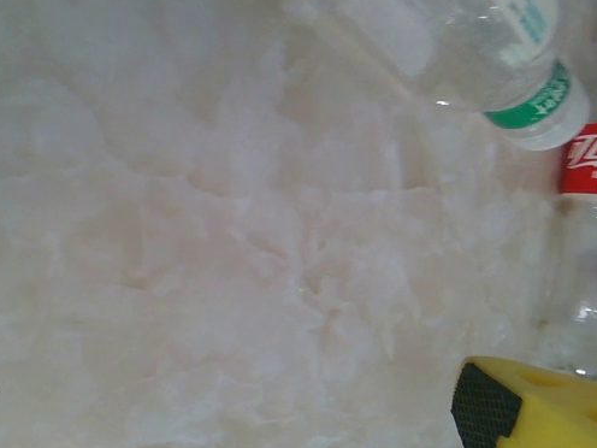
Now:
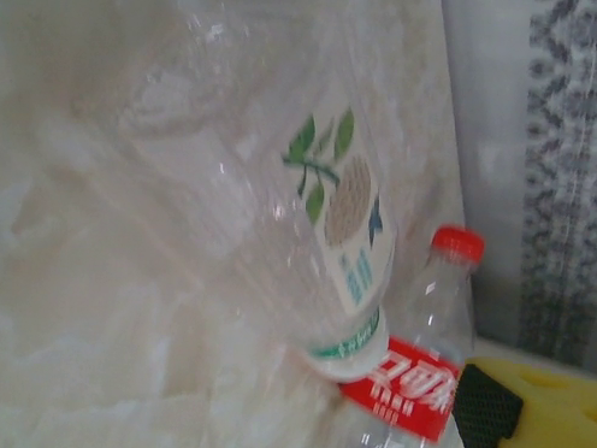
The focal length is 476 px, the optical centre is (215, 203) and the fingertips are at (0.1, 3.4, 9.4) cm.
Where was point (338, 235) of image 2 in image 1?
out of view
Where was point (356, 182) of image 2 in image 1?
out of view
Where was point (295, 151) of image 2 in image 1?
out of view
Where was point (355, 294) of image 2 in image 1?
[532, 36]
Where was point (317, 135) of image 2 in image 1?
out of view
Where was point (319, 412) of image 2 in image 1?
[546, 216]
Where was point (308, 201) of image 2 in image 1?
out of view
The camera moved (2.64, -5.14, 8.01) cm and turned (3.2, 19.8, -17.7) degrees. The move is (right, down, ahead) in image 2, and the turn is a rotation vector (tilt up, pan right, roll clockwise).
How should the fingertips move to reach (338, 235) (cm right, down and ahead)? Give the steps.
Match in image 1: out of view, so can't triangulate
Estimated depth ~ 12.3 cm
Right of the camera = (x - centre x) * depth / focal length = (338 - 215) * 12.3 / 476 = 3.2 cm
Down from the camera = (y - centre y) * depth / focal length = (235 - 203) * 12.3 / 476 = 0.8 cm
From the fingertips = (right, down, depth) - fingertips = (3.2, 0.8, 12.3) - (0.1, 3.4, 9.4) = (3.1, -2.6, 2.9) cm
Between the fingers? no
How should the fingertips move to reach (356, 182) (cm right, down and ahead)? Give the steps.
Match in image 1: out of view, so can't triangulate
Estimated depth ~ 12.3 cm
Right of the camera = (x - centre x) * depth / focal length = (356 - 215) * 12.3 / 476 = 3.6 cm
Down from the camera = (y - centre y) * depth / focal length = (182 - 203) * 12.3 / 476 = -0.5 cm
From the fingertips = (right, down, depth) - fingertips = (3.6, -0.5, 12.3) - (0.1, 3.4, 9.4) = (3.5, -3.9, 2.9) cm
Between the fingers? no
